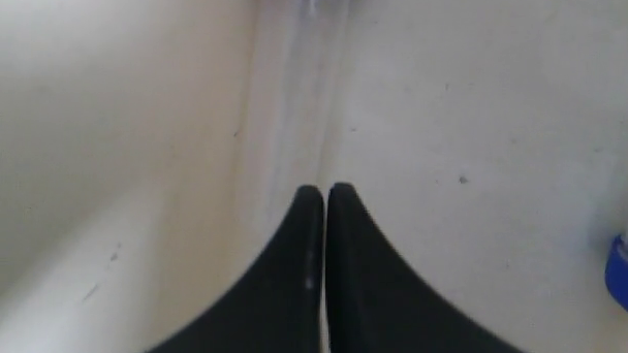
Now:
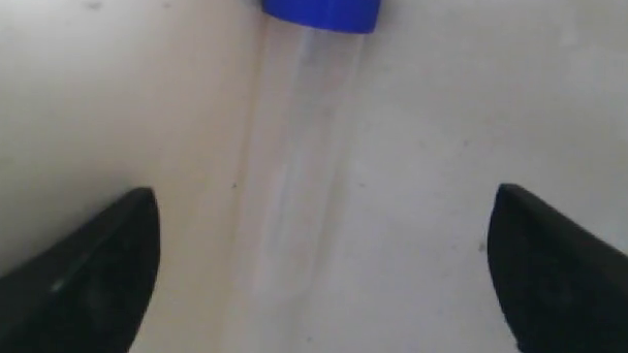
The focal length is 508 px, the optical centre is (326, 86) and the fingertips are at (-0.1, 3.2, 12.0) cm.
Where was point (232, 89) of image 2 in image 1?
[233, 39]
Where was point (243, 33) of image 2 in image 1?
out of view
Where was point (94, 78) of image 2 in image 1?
[116, 23]
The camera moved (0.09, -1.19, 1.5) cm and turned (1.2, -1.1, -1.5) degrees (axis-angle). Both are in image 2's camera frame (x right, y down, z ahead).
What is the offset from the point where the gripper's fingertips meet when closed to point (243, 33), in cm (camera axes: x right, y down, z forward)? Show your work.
Match in image 1: out of view, so can't triangulate
Depth ≈ 14.3 cm
Right of the camera = (x − centre x) × depth / focal length = (243 − 326) × 14.3 / 508 = -2.3 cm
Down from the camera = (y − centre y) × depth / focal length = (33 − 86) × 14.3 / 508 = -1.5 cm
Offset = (right, down, depth) − fingertips = (-2.3, -1.5, 14.3) − (-0.1, 3.2, 12.0) = (-2.2, -4.7, 2.3) cm
Would the fingertips close on that exact spot? no
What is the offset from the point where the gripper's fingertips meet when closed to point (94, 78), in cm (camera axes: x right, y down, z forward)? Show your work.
Match in image 1: (116, 23)
Lens distortion: small
Without the rotation = (116, 23) rotated by (-1.2, 1.1, 1.5) degrees = (129, 29)
Parallax in y = 29 − 78 = -49 px
Pixels from centre = 29 − 86 = -57 px
Depth = (focal length × move down − pixels from centre × move ahead) / parallax = (508 × (-1.19) − (-57) × 1.5) / (-49) = (-604.52 − (-85.5)) / (-49) = -519.02 / (-49) = 10.6 cm
Right of the camera = (x − centre x) × depth / focal length = (94 − 326) × 10.6 / 508 = -4.8 cm
Down from the camera = (y − centre y) × depth / focal length = (78 − 86) × 10.6 / 508 = -0.2 cm
Offset = (right, down, depth) − fingertips = (-4.8, -0.2, 10.6) − (-0.1, 3.2, 12.0) = (-4.7, -3.4, -1.4) cm
Would the fingertips close on that exact spot? no
